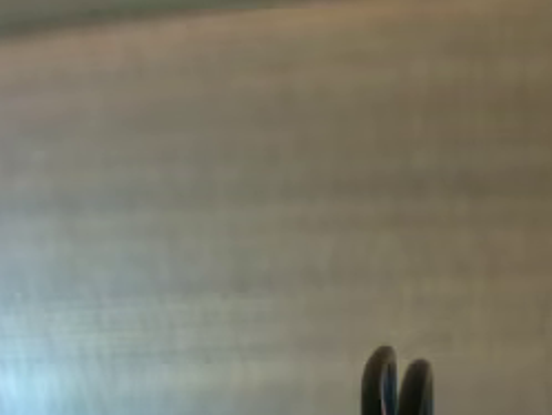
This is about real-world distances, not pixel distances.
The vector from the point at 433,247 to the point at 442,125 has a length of 2.1 inches.
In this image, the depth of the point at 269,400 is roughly 11.3 inches.
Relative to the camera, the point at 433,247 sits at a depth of 11.3 inches.
